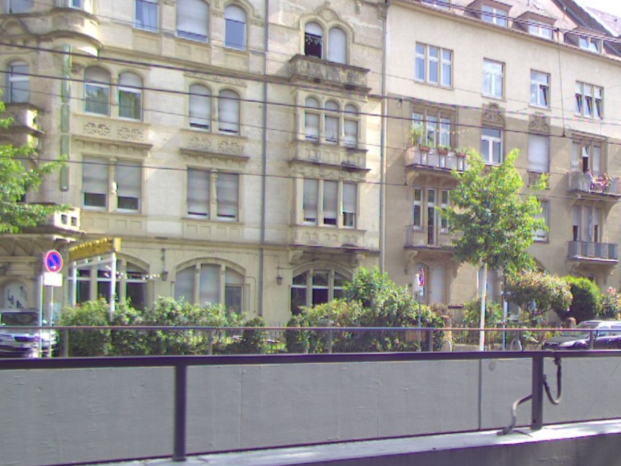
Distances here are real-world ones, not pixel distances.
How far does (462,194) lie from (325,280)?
15.2m

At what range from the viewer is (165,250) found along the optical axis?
29938 mm

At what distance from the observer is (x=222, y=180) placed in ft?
103

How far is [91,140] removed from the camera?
29.3 metres

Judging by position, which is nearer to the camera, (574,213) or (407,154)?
(407,154)

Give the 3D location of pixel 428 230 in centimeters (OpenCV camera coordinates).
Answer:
(683, -17, 4045)

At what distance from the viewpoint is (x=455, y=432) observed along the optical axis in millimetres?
12536

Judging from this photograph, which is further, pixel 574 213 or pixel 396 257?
pixel 574 213

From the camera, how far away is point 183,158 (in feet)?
100

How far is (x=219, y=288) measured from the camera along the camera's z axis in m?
30.8

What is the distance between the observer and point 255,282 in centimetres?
3117

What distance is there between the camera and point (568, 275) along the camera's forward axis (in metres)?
33.8

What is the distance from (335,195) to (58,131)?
36.4 ft

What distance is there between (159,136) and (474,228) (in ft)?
45.4

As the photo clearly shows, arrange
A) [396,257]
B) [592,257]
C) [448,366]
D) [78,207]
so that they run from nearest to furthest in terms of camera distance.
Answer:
[448,366] → [78,207] → [396,257] → [592,257]

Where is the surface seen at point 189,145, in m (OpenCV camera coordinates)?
(-4.84, -3.41, 30.66)

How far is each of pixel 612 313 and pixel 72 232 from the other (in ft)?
80.8

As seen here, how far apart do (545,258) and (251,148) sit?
669 inches

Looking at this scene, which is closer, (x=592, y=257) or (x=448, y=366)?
(x=448, y=366)

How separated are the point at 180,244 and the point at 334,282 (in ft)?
23.0

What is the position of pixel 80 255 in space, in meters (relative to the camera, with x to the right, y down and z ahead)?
(-7.96, 0.82, 26.62)

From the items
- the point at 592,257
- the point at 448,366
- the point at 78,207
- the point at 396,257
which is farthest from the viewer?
the point at 592,257

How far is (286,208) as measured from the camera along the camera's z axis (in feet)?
104
